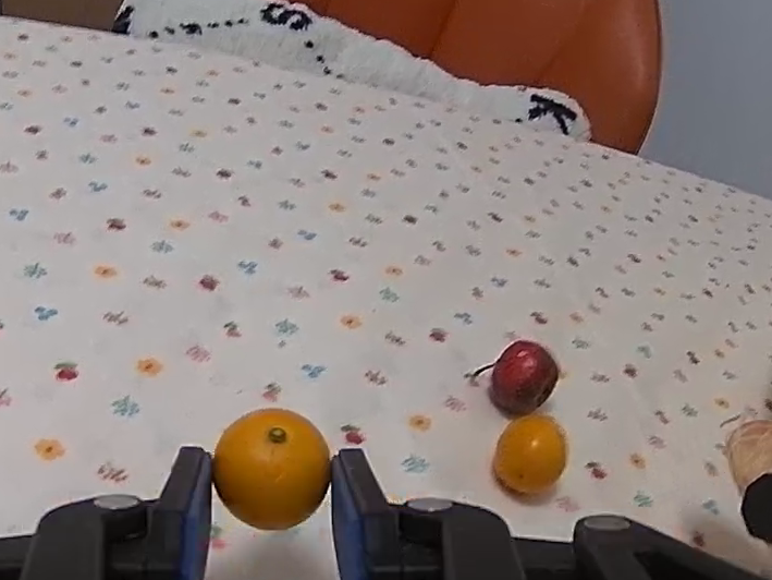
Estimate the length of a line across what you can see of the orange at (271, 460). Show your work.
True size ≈ 2.5 cm
Opposite edges: (271, 407), (271, 530)
Size in the image = 530 - 407 = 123 px
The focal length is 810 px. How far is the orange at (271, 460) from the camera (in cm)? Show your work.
Depth = focal length * true size / size in the image = 810 * 2.5 / 123 = 16.5 cm
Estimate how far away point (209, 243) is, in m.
0.32
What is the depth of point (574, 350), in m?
0.33
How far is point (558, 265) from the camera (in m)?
0.39
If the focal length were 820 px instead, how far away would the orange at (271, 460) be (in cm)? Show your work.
Depth = focal length * true size / size in the image = 820 * 2.5 / 123 = 16.7 cm
